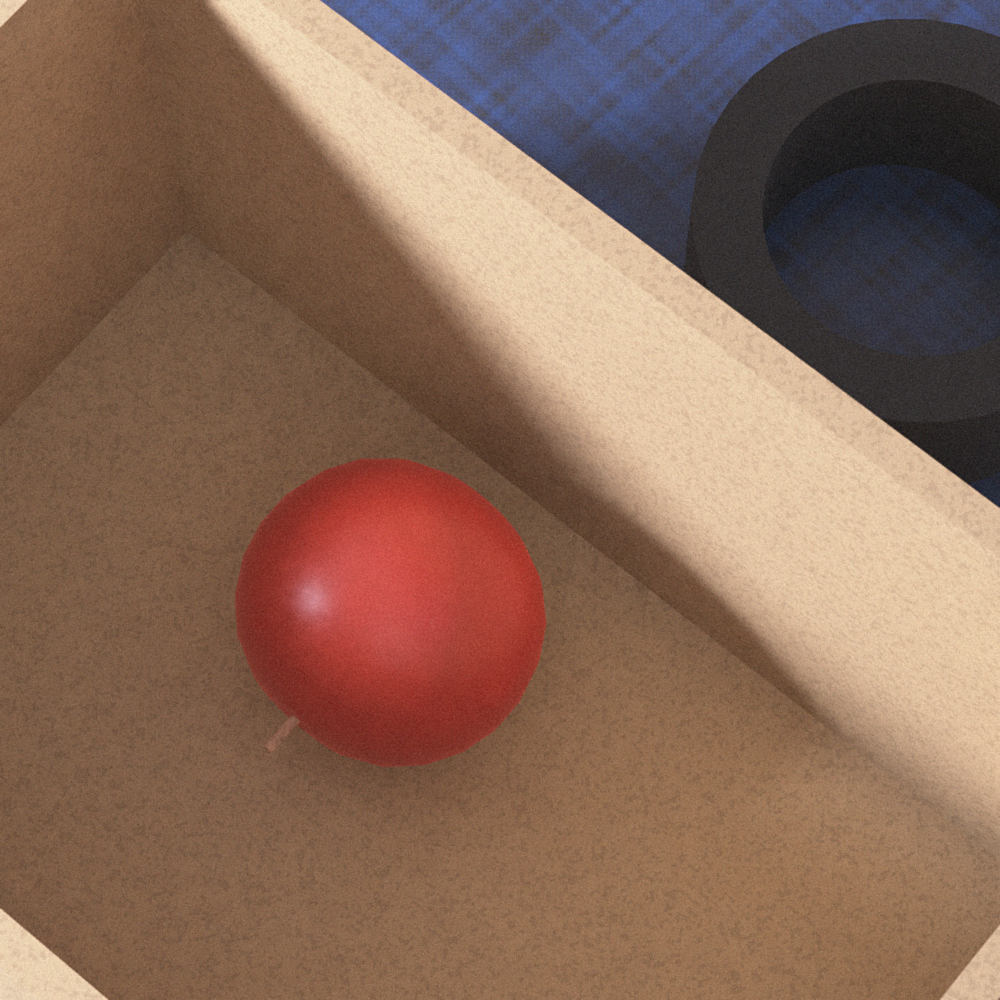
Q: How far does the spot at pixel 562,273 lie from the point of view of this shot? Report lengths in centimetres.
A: 76.1 centimetres
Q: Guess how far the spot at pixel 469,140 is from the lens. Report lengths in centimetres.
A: 74.9 centimetres
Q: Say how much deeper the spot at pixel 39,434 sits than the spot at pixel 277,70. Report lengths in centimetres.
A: 11.9 centimetres
